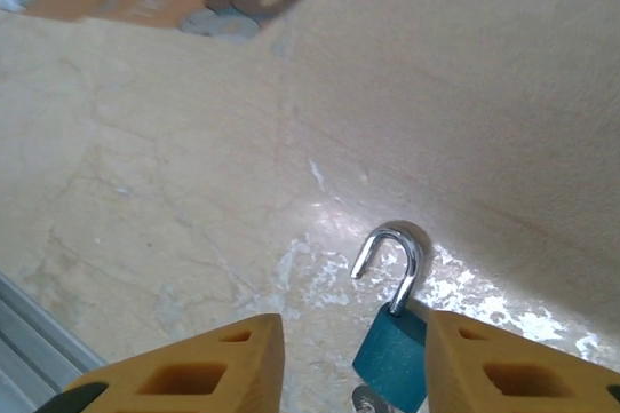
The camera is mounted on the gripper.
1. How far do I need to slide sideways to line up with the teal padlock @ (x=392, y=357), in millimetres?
11 millimetres right.
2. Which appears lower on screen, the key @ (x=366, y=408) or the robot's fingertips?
The key @ (x=366, y=408).
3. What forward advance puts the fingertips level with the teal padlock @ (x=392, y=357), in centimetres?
2.6 centimetres.
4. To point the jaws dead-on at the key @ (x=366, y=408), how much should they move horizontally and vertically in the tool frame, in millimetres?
3 millimetres right, 67 millimetres down.
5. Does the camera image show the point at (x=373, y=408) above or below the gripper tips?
Below.
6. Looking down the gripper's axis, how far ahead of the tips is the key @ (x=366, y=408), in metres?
0.030 metres.
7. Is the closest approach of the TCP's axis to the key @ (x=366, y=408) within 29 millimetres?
No.
